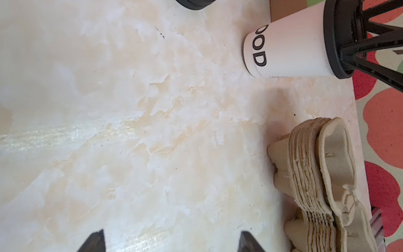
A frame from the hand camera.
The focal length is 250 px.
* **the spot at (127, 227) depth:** 22 cm
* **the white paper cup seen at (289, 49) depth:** 29 cm
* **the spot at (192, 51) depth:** 28 cm
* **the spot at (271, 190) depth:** 37 cm
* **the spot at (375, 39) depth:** 23 cm
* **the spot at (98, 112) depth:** 20 cm
